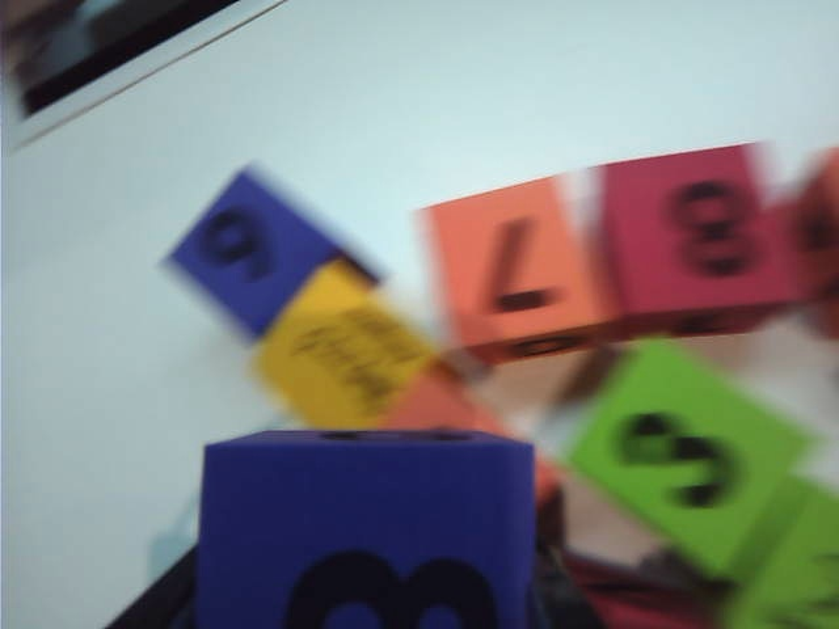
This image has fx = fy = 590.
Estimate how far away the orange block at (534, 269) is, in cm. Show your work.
Actual span ≈ 4.7 cm
Opposite edges: (444, 292), (590, 255)
Span in the image = √((590 - 444)² + (292 - 255)²) = 151 px
Distance from the camera = focal length · actual span / span in the image = 590 · 4.7 / 151 = 18.4 cm
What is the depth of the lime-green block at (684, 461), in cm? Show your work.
Actual span ≈ 4.4 cm
Opposite edges: (646, 520), (733, 389)
Span in the image = √((733 - 646)² + (520 - 389)²) = 157 px
Distance from the camera = focal length · actual span / span in the image = 590 · 4.4 / 157 = 16.5 cm
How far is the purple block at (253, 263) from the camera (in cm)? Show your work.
Actual span ≈ 4.1 cm
Opposite edges: (221, 302), (297, 213)
Span in the image = √((297 - 221)² + (302 - 213)²) = 117 px
Distance from the camera = focal length · actual span / span in the image = 590 · 4.1 / 117 = 20.7 cm
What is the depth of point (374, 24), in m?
0.279
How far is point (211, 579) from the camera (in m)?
0.081
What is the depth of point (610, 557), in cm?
21.0
